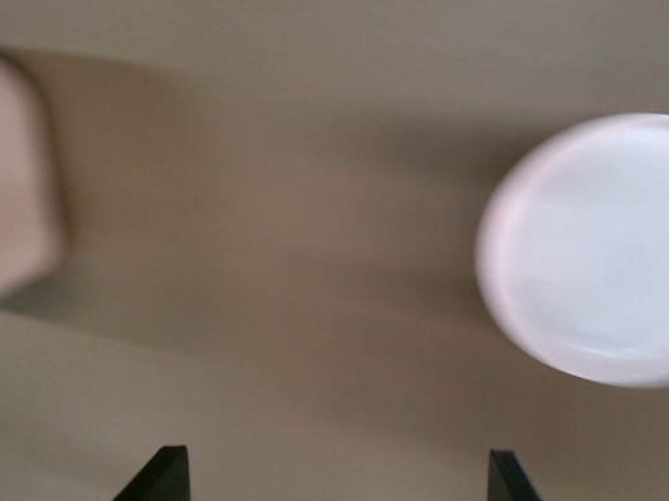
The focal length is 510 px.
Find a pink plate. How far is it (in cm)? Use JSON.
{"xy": [637, 249], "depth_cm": 34.6}
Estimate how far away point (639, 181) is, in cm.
33.1
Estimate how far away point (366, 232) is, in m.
0.39
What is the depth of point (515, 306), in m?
0.38
